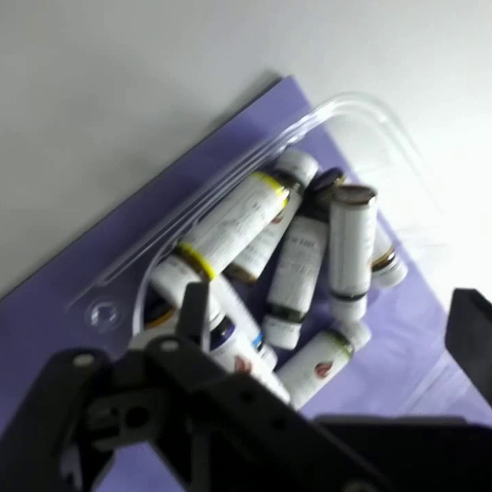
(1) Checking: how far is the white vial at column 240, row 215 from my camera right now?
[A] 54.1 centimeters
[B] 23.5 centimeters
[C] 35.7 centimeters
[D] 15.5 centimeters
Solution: B
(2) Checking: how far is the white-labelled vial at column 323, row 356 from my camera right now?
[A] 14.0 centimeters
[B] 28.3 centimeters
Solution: B
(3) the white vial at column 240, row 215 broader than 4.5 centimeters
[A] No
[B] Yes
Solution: A
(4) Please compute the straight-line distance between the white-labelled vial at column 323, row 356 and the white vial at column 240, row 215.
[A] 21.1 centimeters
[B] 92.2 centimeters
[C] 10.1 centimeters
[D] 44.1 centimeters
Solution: C
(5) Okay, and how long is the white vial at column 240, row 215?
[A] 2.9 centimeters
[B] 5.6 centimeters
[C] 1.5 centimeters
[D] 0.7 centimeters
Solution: B
